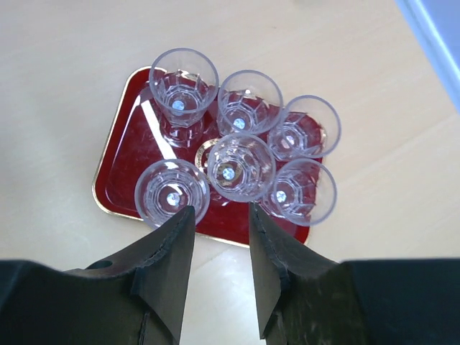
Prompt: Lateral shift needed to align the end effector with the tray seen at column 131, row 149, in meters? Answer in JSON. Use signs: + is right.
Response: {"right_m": -0.103}

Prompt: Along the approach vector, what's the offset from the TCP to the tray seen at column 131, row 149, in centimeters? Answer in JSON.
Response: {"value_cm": 14.0}

